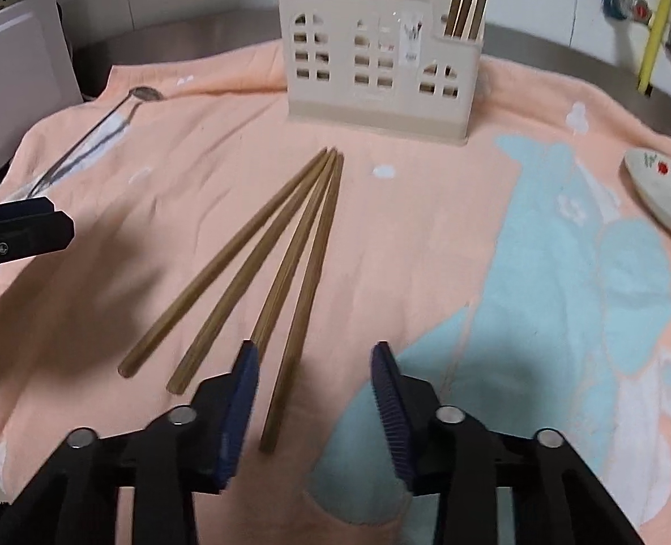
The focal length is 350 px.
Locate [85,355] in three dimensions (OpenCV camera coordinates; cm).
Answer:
(-14.0, 4.8, 15.6)

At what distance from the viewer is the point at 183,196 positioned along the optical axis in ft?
0.826

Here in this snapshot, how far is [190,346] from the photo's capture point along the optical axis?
165 mm

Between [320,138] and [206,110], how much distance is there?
0.529ft

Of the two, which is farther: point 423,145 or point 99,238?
point 423,145

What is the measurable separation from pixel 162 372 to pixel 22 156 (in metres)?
0.398

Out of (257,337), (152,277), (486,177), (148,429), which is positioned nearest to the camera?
(148,429)

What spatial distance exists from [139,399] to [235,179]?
187 millimetres

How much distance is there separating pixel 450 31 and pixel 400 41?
0.150 feet

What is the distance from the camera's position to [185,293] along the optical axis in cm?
18.8

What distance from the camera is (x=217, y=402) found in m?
0.083

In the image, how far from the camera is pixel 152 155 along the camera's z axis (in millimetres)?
300

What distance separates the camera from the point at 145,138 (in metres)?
0.329

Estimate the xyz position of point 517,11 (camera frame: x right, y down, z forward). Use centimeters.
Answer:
(23.1, -31.6, 29.3)

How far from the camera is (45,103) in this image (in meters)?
0.363

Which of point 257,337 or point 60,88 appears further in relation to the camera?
point 60,88

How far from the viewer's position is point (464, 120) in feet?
0.975

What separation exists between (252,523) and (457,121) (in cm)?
34.3

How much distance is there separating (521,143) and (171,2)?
1.726ft

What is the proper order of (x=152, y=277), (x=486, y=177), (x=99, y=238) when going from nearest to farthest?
(x=152, y=277) < (x=99, y=238) < (x=486, y=177)

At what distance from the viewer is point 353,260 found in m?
0.207

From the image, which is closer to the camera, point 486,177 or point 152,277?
point 152,277

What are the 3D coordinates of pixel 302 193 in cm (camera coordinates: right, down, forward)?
(-2.4, -5.8, 24.9)
